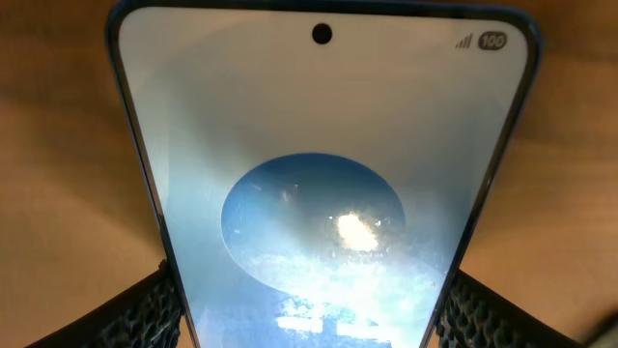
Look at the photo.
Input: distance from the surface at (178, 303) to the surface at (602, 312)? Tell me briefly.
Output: Approximately 15.3 centimeters.
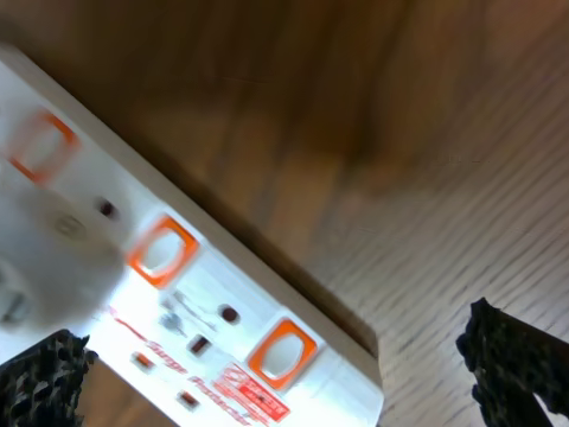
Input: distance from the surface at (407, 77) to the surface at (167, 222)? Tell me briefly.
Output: Approximately 9.2 centimeters.
